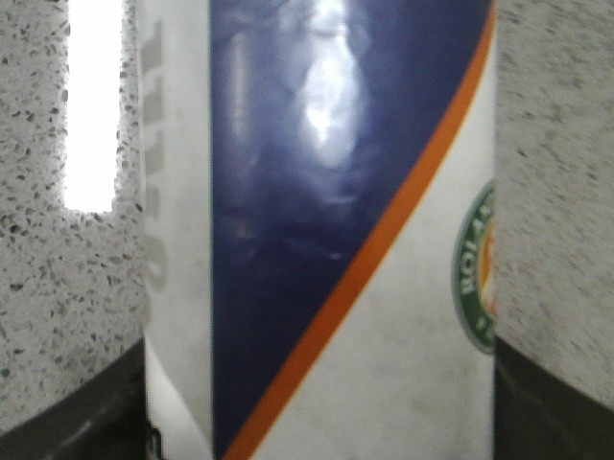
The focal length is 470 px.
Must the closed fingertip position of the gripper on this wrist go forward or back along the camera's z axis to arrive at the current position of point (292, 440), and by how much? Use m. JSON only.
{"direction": "back", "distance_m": 0.054}

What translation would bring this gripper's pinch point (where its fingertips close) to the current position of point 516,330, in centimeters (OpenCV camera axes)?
(7.8, 1.0, 6.5)

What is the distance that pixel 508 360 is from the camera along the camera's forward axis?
81mm

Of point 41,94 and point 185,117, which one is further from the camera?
point 41,94

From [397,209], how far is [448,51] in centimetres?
2.2

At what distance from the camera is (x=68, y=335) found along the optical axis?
0.145m

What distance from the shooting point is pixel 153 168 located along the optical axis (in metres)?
0.068

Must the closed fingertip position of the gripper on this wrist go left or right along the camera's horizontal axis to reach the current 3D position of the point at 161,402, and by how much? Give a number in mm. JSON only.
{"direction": "left", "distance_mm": 23}

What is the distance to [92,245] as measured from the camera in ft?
0.469

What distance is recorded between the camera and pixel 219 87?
61 millimetres

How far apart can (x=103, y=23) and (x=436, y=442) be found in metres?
0.135

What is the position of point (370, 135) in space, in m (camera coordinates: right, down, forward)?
(0.009, -0.011, 0.062)

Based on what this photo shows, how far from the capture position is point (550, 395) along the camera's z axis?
0.072m

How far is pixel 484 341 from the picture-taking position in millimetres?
71

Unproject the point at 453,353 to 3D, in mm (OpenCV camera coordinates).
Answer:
(21, 19, 67)

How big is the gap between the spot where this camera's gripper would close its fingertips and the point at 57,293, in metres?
0.082

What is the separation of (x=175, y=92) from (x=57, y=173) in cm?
9.2

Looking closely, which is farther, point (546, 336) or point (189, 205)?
point (546, 336)

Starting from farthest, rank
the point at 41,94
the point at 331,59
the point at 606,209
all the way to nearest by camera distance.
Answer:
the point at 606,209
the point at 41,94
the point at 331,59

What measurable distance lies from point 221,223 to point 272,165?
0.034ft

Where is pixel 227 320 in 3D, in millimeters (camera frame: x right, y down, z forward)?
(-10, 13, 62)

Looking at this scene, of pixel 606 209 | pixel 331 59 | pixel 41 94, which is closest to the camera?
pixel 331 59

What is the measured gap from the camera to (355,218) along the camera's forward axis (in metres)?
0.062

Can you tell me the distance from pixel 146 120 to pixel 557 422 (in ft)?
0.236

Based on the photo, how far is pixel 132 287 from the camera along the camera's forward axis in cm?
14.7
